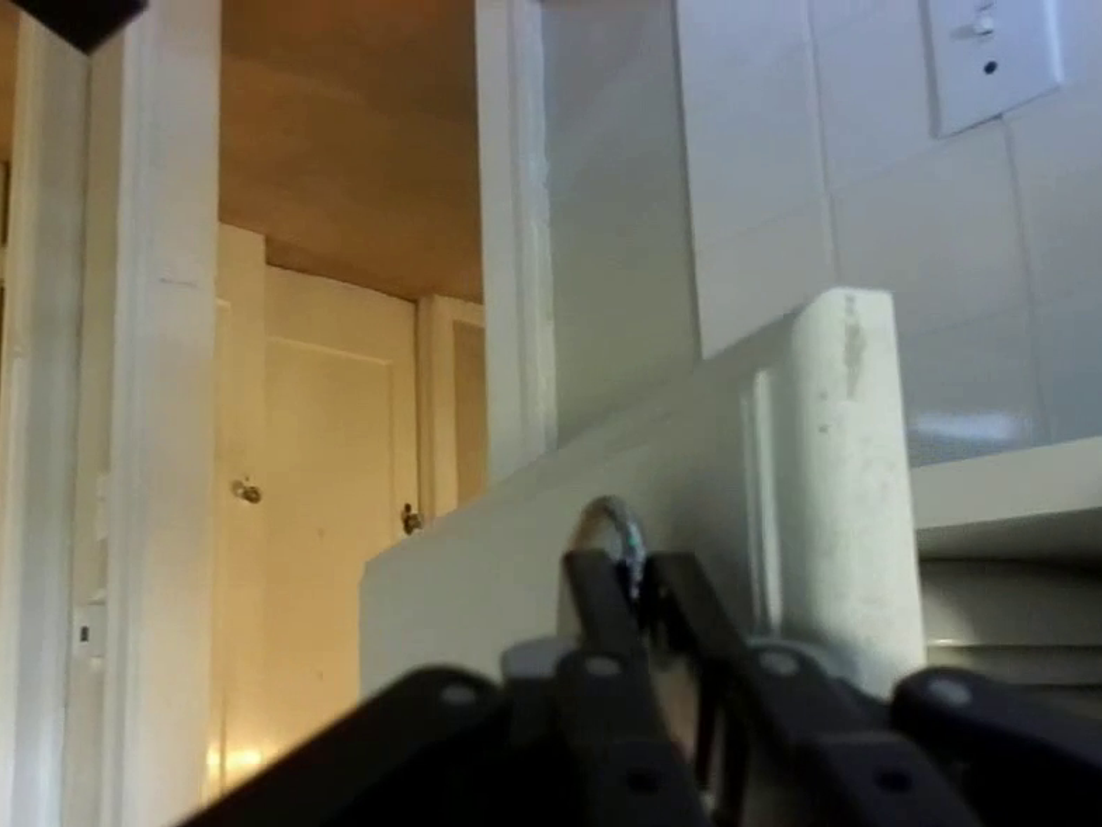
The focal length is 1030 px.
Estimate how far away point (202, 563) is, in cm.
162.2
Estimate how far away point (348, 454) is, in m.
3.43
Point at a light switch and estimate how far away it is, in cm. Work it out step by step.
Position in the image: (973, 72)
Edge pixels: (931, 68), (1058, 58)
Size in the image = √((1058 - 931)² + (68 - 58)²) = 127 px
Real size ≈ 6.8 cm
Depth = focal length × real size / size in the image = 1030 × 6.8 / 127 = 55.1 cm
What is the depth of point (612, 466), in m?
0.21
